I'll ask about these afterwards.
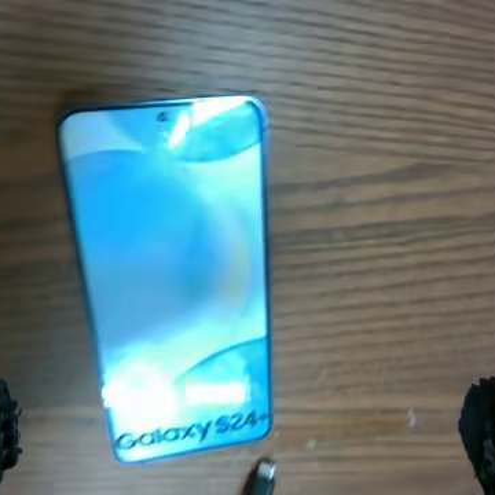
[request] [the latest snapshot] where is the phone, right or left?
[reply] left
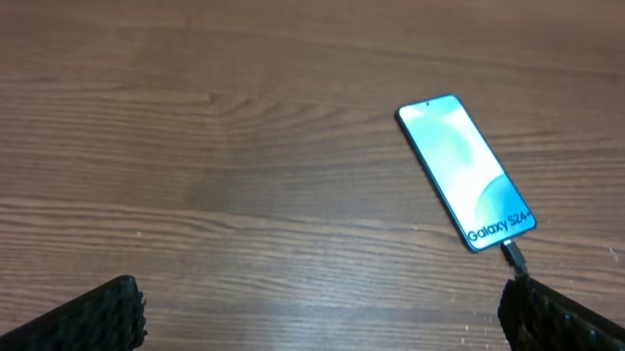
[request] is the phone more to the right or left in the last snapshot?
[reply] right
